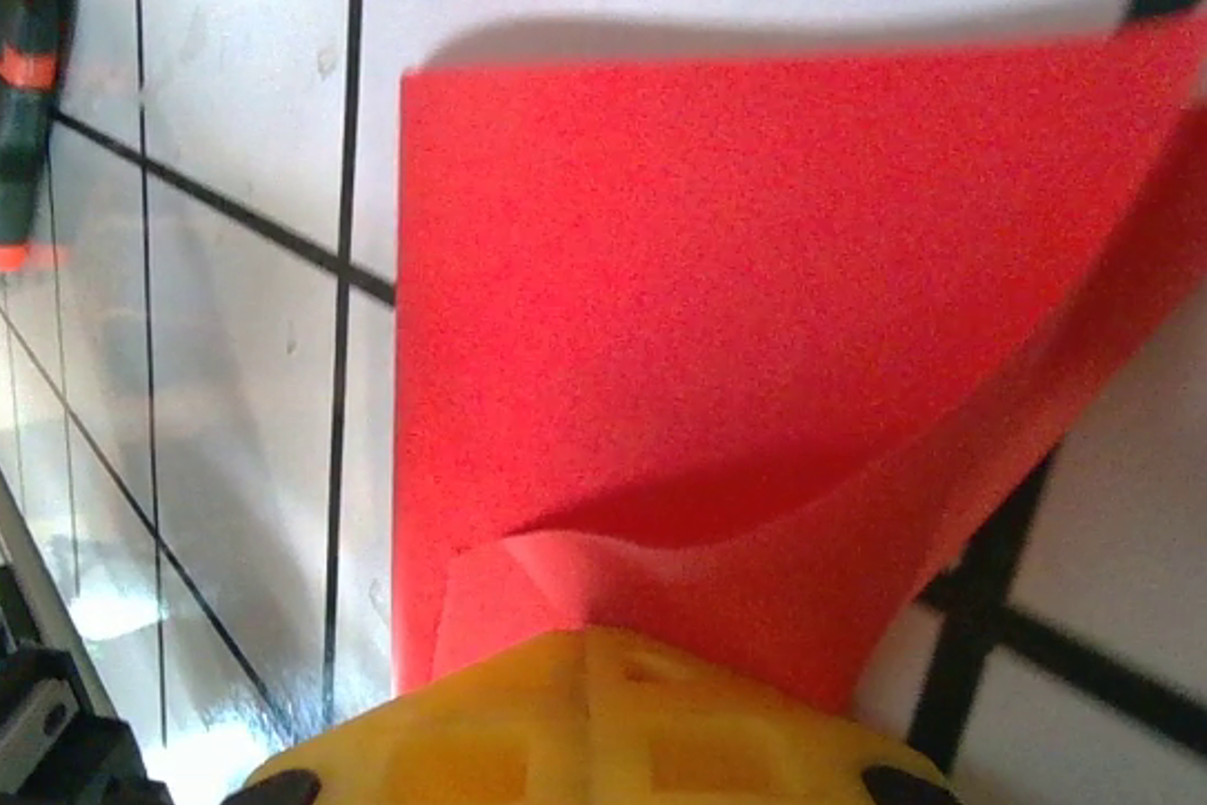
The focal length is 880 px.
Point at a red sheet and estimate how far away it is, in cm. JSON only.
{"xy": [752, 321], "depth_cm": 7.7}
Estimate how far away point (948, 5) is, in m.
0.062
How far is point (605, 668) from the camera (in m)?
0.079
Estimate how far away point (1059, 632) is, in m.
0.061
